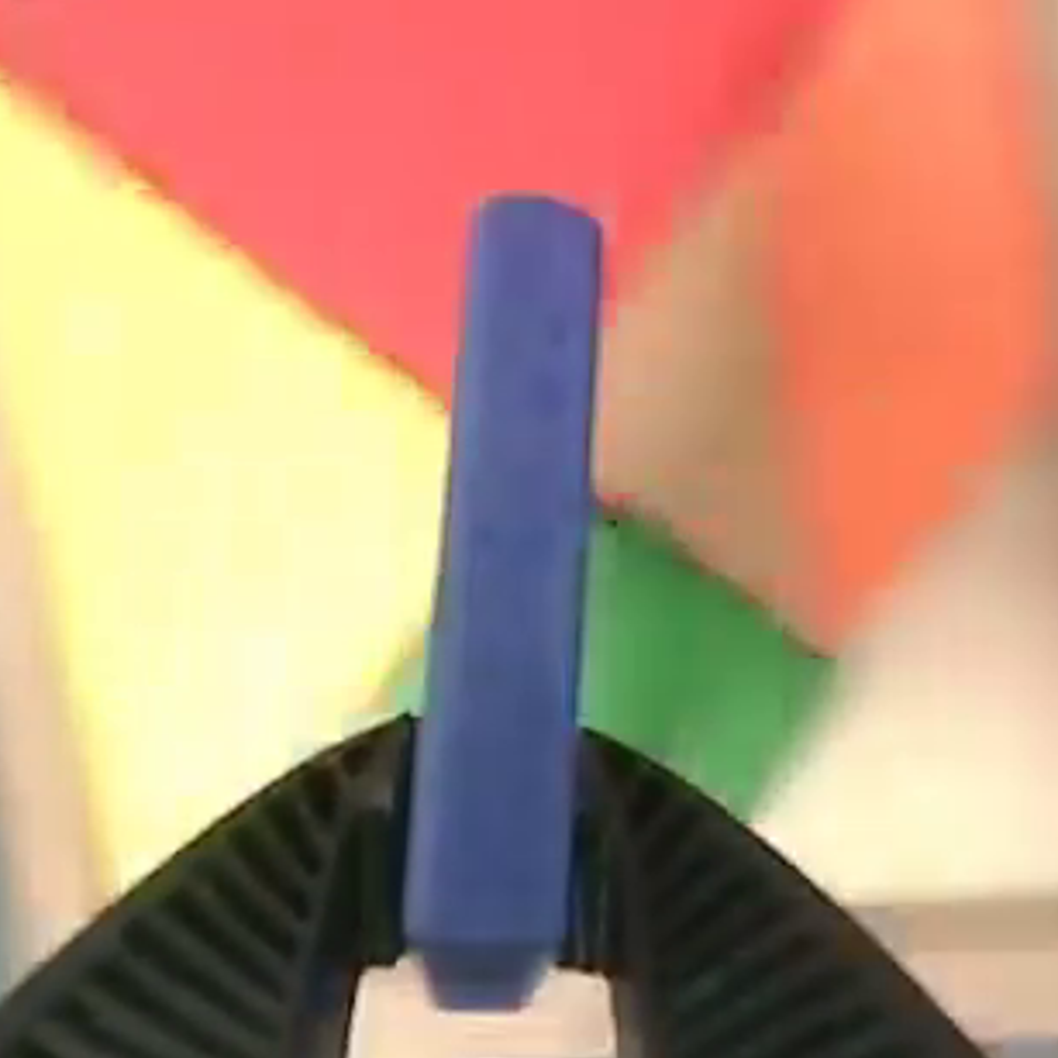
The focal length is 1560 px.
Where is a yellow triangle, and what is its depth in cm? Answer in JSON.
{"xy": [229, 470], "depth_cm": 16.2}
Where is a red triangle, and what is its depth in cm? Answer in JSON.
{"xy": [329, 91], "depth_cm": 15.6}
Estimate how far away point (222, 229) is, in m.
0.159
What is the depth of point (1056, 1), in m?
0.144
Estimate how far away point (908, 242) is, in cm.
14.8
